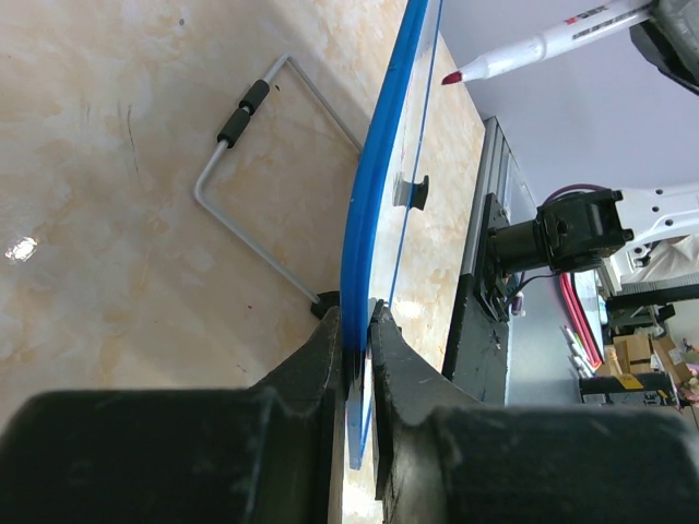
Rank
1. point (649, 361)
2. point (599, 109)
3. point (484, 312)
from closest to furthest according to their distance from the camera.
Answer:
1. point (484, 312)
2. point (599, 109)
3. point (649, 361)

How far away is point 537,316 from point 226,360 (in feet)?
1.995

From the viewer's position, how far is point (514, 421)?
0.033 metres

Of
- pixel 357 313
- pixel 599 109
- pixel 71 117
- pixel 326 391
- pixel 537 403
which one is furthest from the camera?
pixel 599 109

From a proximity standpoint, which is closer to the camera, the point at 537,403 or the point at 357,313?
the point at 357,313

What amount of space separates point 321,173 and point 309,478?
0.271m

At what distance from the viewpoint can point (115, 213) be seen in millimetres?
185

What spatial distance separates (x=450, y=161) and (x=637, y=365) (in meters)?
4.293

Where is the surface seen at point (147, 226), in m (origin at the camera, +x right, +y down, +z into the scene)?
(-0.096, -0.017, 0.196)

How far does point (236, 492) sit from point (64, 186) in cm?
18.2

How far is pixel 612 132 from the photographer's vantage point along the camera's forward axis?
714 mm

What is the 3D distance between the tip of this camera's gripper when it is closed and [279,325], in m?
0.109

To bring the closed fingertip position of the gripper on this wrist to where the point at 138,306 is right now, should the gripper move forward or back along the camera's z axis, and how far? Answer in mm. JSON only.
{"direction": "forward", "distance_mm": 35}

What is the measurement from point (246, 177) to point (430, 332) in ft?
0.757

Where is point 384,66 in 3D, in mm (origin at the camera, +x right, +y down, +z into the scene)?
(31, -205, 443)

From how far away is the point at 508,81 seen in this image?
0.701 metres

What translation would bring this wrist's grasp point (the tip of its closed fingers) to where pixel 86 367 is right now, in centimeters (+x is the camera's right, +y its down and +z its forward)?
(-10.5, 2.1, 1.4)

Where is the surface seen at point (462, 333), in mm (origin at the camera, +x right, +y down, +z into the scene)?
(111, 73, 441)

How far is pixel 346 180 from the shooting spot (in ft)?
1.106

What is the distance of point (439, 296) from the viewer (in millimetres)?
428

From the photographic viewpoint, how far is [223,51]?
259 mm

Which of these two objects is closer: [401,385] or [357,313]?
[401,385]

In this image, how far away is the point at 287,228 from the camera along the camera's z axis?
27.1 cm

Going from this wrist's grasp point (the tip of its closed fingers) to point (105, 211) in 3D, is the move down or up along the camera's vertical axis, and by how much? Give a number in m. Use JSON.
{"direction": "up", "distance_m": 0.041}

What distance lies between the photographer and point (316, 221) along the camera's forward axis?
295mm

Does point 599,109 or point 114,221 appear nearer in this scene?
point 114,221

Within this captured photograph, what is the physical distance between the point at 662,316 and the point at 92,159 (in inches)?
221.68
